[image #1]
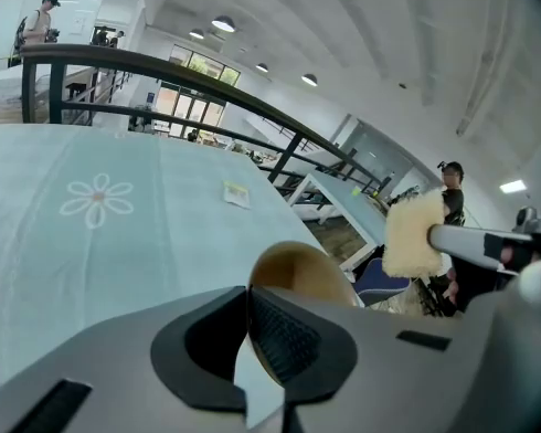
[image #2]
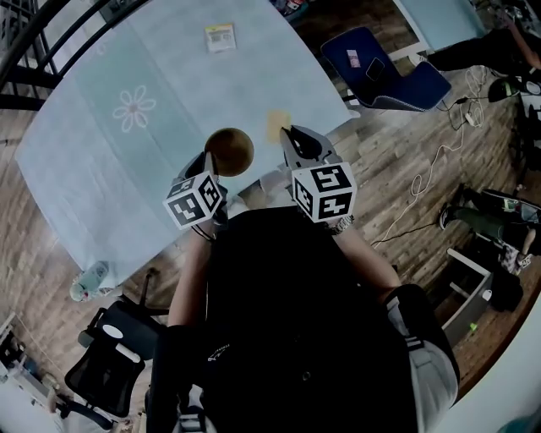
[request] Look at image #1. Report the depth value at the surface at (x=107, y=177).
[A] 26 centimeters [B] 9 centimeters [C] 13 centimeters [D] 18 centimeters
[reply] A
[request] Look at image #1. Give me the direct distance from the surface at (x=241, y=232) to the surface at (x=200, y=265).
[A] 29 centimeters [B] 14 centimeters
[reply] B
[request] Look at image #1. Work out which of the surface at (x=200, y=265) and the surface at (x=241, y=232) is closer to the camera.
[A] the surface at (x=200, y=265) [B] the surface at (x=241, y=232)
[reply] A
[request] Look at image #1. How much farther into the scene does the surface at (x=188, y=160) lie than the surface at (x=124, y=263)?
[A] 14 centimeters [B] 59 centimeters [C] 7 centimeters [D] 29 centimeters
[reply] D
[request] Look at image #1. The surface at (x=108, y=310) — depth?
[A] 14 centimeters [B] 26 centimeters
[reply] A
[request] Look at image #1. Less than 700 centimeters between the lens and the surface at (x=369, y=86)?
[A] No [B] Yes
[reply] B
